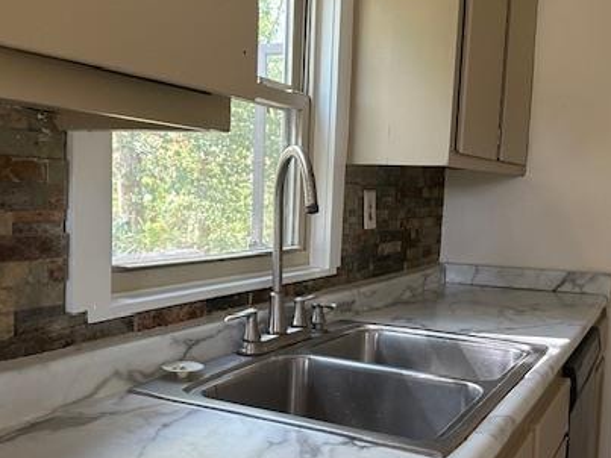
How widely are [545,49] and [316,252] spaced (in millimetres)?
1310

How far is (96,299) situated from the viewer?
3.74 ft

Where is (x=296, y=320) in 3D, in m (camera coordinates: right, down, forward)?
(-0.02, 0.22, 1.59)

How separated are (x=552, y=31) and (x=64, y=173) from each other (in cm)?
205

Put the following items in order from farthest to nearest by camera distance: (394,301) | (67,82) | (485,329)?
(394,301), (485,329), (67,82)

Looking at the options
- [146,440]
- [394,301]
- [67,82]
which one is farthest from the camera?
[394,301]

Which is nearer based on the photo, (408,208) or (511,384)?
(511,384)

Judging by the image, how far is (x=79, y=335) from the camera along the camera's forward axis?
1.12 metres

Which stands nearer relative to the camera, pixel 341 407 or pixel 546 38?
pixel 341 407

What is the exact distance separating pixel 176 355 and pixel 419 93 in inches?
39.5

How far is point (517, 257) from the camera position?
2.61 m

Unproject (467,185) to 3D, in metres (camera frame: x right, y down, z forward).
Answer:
(0.66, -0.17, 2.70)

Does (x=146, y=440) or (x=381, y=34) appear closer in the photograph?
(x=146, y=440)

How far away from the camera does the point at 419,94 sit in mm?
1846

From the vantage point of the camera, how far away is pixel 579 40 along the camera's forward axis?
247 cm

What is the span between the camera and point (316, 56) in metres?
1.86

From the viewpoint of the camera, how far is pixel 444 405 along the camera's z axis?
4.21 feet

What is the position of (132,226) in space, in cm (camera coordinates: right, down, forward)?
(-34, 0, 134)

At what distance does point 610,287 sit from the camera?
7.99 feet

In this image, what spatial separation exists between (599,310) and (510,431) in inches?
53.1

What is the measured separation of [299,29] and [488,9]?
59cm

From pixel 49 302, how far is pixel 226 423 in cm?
34

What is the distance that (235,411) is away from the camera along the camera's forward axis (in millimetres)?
1046
